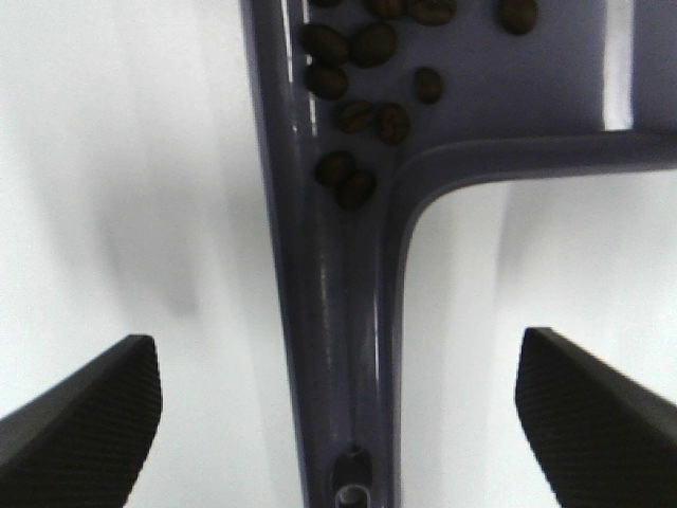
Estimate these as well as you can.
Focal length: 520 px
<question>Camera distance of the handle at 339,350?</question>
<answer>About 16.6 cm.</answer>
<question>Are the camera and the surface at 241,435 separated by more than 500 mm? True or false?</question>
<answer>False.</answer>
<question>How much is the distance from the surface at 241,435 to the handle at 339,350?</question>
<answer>About 6.3 cm.</answer>
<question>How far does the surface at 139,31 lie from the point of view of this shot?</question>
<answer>About 13.5 cm.</answer>
